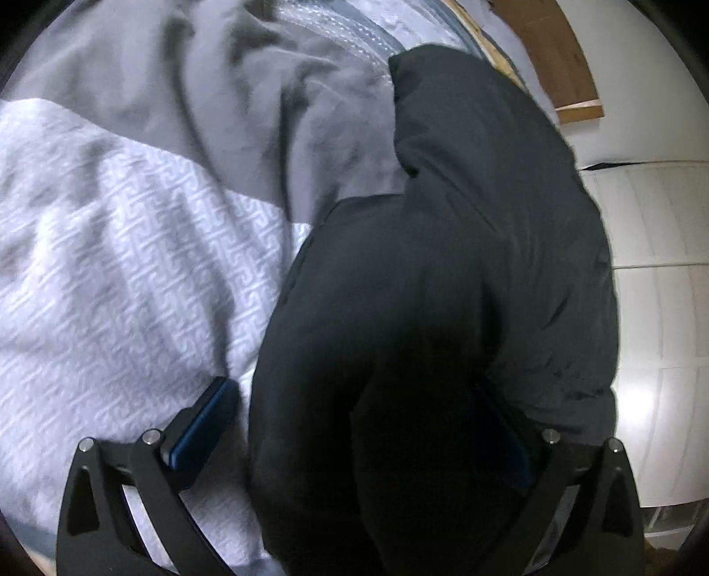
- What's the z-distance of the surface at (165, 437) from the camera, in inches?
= 2.5
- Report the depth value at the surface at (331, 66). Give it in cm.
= 12.5
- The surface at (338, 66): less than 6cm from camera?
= no
